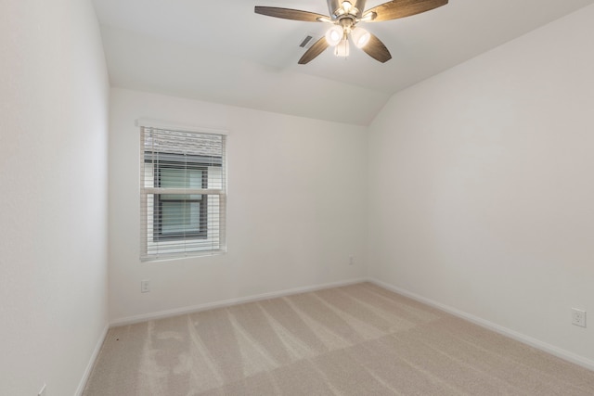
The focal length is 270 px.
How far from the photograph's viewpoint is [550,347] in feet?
7.39

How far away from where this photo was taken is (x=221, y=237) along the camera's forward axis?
3.26 meters

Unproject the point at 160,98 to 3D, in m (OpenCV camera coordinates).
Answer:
(-1.43, -1.04, 2.87)

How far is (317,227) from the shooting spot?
3812mm

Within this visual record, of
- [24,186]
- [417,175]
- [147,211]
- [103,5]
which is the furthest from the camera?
[417,175]

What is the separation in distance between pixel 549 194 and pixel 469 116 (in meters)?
1.05

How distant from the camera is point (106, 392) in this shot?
1.78 meters

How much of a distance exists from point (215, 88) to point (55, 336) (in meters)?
2.49

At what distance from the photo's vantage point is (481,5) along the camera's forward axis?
2055 millimetres

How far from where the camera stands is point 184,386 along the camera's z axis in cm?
184

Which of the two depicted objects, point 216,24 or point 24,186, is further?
point 216,24

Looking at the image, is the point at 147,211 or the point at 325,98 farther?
the point at 325,98

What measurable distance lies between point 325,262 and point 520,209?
7.46 ft

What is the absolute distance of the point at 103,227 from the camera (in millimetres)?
2422

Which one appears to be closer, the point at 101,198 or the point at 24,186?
the point at 24,186

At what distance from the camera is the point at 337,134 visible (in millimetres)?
3965

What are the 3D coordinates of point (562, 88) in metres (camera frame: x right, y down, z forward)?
(2.13, -0.88, 2.21)

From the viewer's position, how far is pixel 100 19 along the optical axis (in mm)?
2139

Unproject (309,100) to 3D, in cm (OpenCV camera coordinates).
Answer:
(16, -123, 347)

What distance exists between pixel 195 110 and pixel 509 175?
322 centimetres

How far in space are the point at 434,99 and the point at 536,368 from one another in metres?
2.68

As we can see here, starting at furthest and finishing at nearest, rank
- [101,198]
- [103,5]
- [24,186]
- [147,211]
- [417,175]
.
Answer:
[417,175], [147,211], [101,198], [103,5], [24,186]

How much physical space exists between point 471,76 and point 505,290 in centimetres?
213
